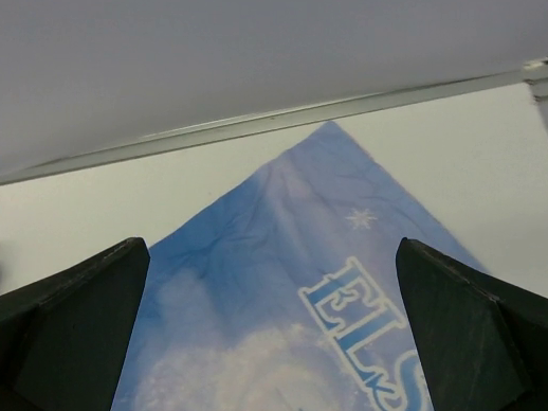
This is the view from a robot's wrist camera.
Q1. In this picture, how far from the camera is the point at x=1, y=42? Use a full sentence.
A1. By my estimate, the point at x=1, y=42 is 0.528 metres from the camera.

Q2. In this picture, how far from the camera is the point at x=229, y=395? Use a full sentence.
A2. By my estimate, the point at x=229, y=395 is 0.451 metres from the camera.

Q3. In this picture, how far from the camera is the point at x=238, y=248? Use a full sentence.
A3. By my estimate, the point at x=238, y=248 is 0.534 metres from the camera.

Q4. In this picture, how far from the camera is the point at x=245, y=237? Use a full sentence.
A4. By my estimate, the point at x=245, y=237 is 0.539 metres from the camera.

